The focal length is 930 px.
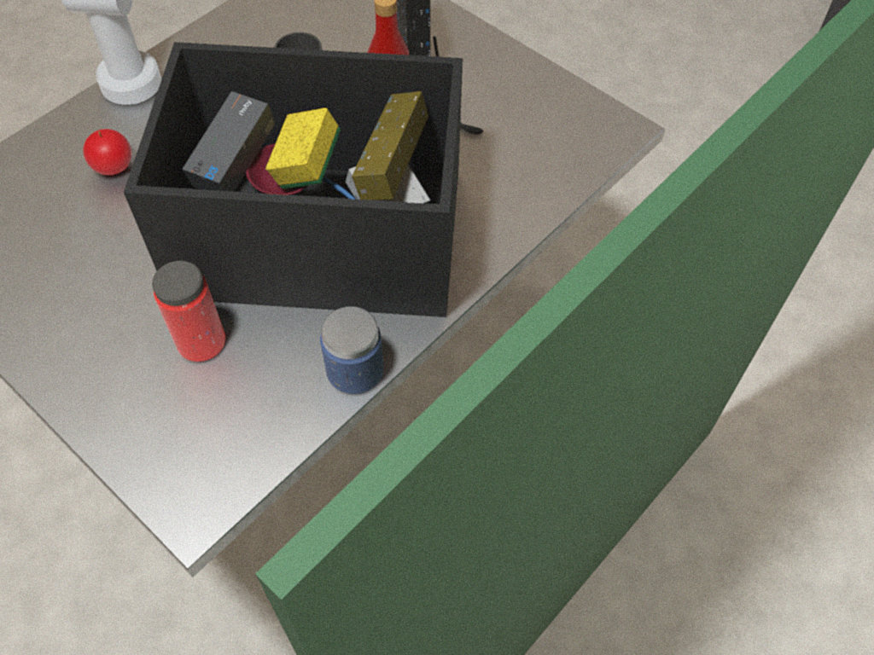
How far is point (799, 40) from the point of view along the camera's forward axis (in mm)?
2585

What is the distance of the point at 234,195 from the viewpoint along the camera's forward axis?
1078 mm

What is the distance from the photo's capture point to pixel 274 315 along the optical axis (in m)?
1.25

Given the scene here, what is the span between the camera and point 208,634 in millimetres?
1704

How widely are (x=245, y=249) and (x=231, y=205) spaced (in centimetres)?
8.3

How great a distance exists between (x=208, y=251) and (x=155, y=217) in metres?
0.08

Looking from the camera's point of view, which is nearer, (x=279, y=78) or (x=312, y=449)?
(x=312, y=449)

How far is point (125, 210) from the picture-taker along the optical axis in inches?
53.09

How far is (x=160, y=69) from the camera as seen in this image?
59.36 inches

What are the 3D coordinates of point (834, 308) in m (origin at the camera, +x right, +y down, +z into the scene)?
(0.899, -0.043, 2.101)

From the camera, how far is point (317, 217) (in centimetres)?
109.2

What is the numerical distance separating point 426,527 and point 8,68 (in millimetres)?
2366

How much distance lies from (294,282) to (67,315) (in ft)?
1.04

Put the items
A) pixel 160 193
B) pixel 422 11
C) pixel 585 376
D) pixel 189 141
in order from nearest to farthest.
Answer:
pixel 585 376
pixel 160 193
pixel 189 141
pixel 422 11

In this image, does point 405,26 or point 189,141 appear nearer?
point 189,141

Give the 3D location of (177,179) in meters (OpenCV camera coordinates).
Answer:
(-0.345, -0.197, 1.236)

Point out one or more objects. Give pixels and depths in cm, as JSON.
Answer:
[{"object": "sponge", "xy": [303, 148], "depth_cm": 114.5}]

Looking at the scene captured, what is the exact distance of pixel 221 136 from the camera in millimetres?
1163
